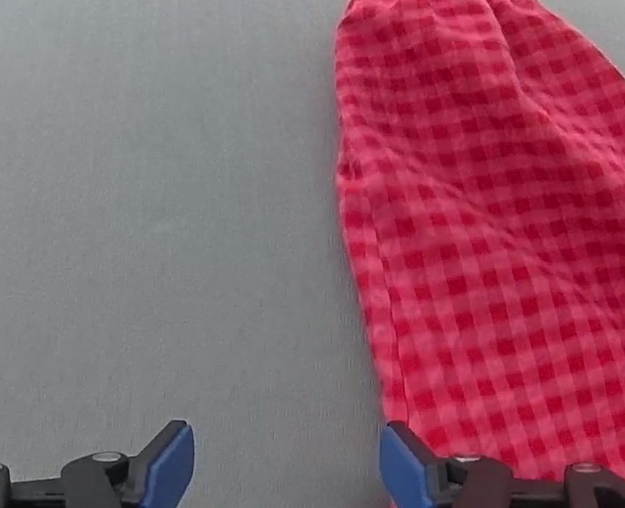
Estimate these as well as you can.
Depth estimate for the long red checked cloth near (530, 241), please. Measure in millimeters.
~237mm
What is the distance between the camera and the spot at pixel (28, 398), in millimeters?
~188mm
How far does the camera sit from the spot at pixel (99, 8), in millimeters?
~309mm
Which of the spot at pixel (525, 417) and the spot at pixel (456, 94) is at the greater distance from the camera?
the spot at pixel (456, 94)
